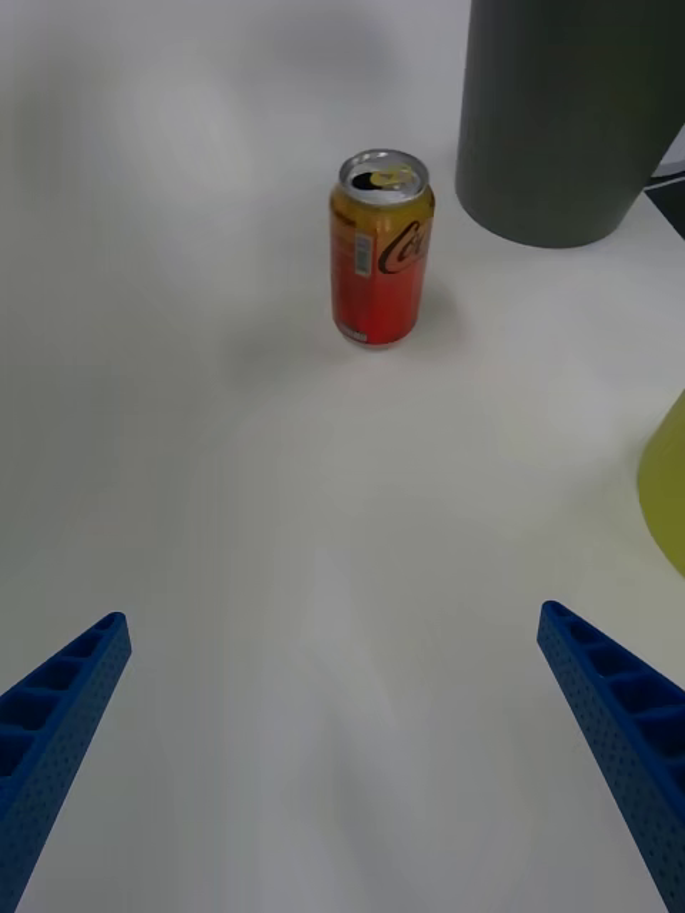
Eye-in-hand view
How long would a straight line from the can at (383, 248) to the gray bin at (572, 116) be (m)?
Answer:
Roughly 0.176 metres in a straight line.
